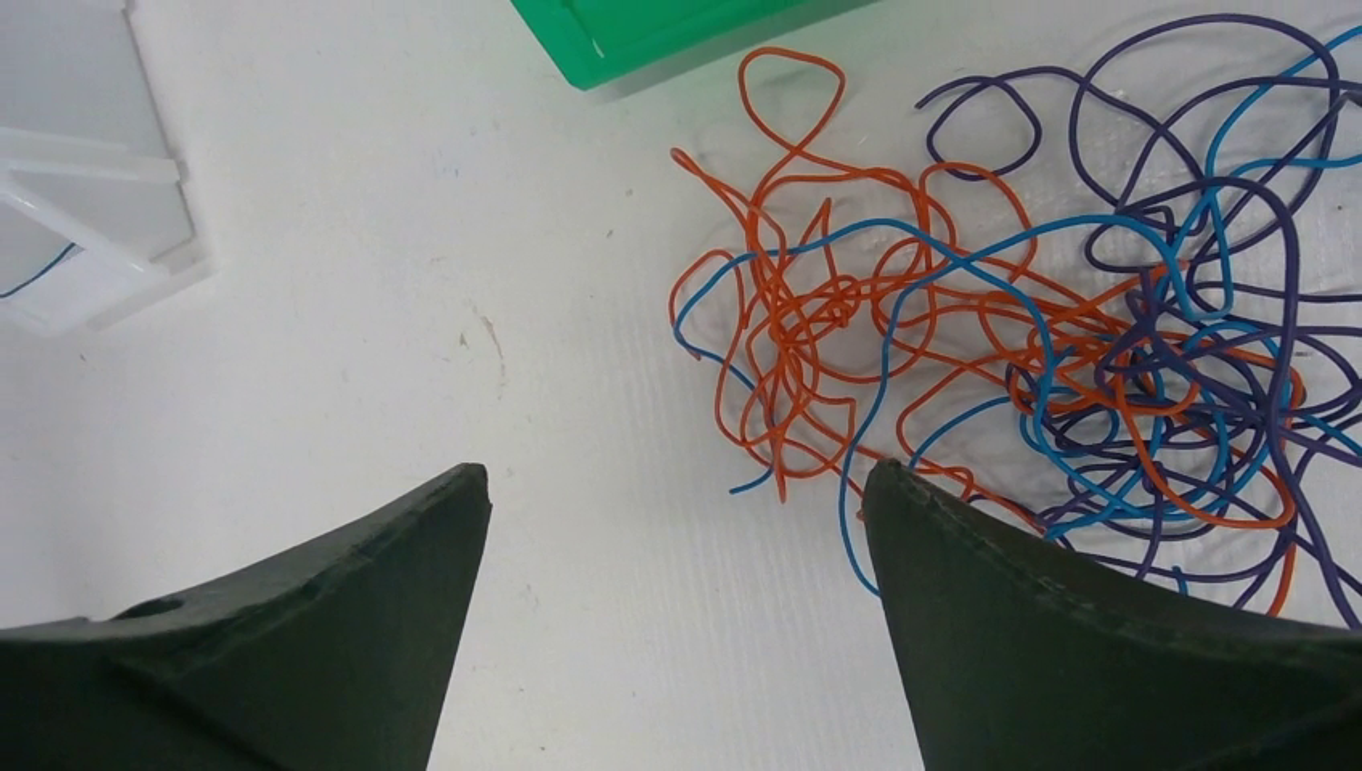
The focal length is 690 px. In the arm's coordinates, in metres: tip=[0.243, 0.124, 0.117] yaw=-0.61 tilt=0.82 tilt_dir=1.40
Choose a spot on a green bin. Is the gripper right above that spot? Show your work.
Green bin: at (675, 32)
Where the gripper would land: (790, 396)
Gap right in the image: about -0.030 m
Gap up in the image: about 0.114 m
Image right, in the arm's axes = (cos(yaw), sin(yaw)) = (cos(-0.61), sin(-0.61)) = (0.820, -0.573)
Image up, in the arm's axes = (-sin(yaw), cos(yaw)) = (0.573, 0.820)
Move = gap right * image right + gap up * image up = -0.030 * (0.820, -0.573) + 0.114 * (0.573, 0.820) = (0.041, 0.111) m
Target = tip + move = (0.243, 0.124) + (0.041, 0.111) = (0.284, 0.235) m
Distance to move = sqrt(0.041^2 + 0.111^2) = 0.118 m
Lined up (within 0.02 m)? 0.118 >= 0.02, so no
